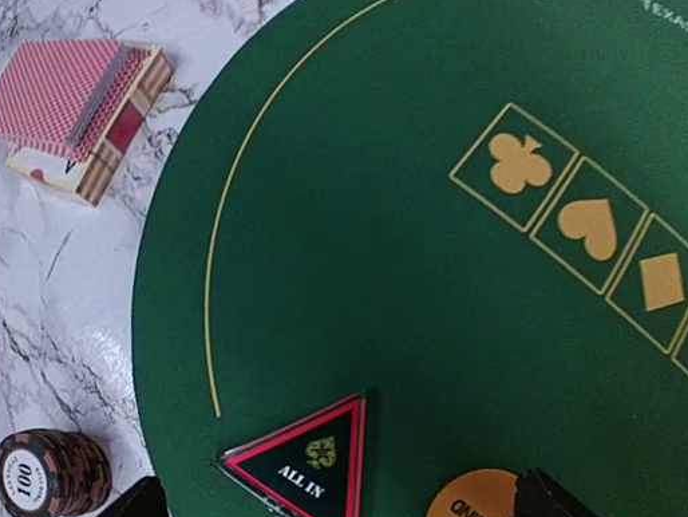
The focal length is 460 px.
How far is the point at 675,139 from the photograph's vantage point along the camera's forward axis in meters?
0.203

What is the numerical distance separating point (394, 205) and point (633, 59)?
17.8cm

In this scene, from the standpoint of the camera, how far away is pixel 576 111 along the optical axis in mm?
210

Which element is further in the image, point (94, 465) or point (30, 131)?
point (30, 131)

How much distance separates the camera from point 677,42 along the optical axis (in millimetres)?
223

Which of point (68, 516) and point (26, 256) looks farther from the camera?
point (26, 256)

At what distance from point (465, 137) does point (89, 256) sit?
0.192 metres

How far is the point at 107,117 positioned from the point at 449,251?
0.176 m

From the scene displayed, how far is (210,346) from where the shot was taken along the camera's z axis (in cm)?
18.8

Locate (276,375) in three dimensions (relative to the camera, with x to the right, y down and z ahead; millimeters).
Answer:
(-28, 48, 183)

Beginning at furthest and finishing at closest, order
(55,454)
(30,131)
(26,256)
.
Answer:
(26,256)
(30,131)
(55,454)

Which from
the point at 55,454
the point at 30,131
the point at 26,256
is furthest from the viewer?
the point at 26,256

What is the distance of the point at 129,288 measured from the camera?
0.200 meters

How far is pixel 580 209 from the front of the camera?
0.640ft

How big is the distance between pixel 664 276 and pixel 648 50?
0.476 feet

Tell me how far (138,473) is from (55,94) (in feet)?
0.621

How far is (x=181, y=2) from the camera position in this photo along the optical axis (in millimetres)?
252

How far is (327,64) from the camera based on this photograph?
8.88 inches

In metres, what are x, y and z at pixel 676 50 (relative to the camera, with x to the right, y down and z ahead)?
(0.212, -0.134, 0.221)

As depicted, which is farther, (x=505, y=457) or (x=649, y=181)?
(x=649, y=181)

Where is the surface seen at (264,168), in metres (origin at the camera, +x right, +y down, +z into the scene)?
(-0.037, -0.042, 0.210)

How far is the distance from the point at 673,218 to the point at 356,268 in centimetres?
16.2

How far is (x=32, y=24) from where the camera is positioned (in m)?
0.265
